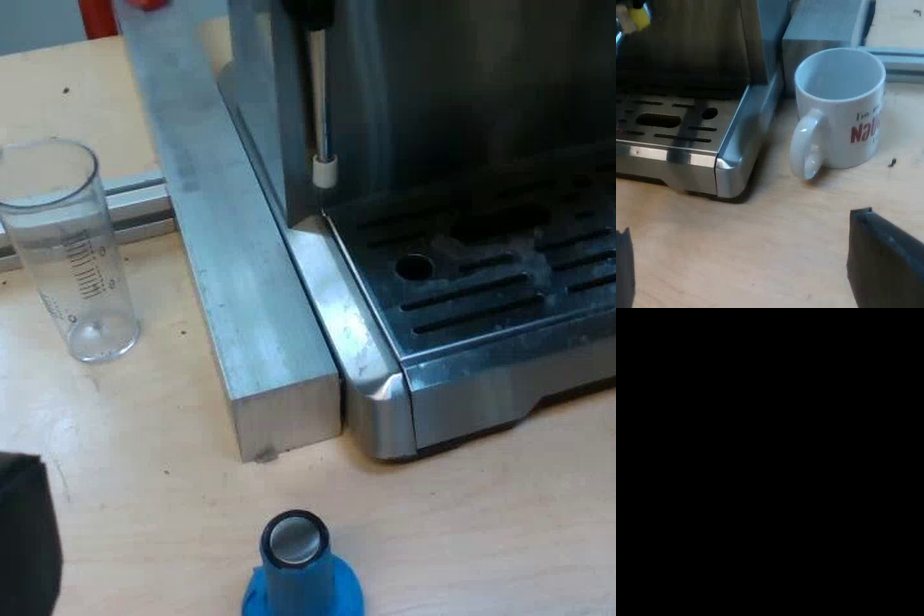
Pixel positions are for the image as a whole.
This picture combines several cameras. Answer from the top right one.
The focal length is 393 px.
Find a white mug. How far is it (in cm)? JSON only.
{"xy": [841, 111], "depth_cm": 35.1}
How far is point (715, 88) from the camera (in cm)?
45.2
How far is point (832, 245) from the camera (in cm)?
35.9
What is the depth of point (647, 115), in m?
0.45
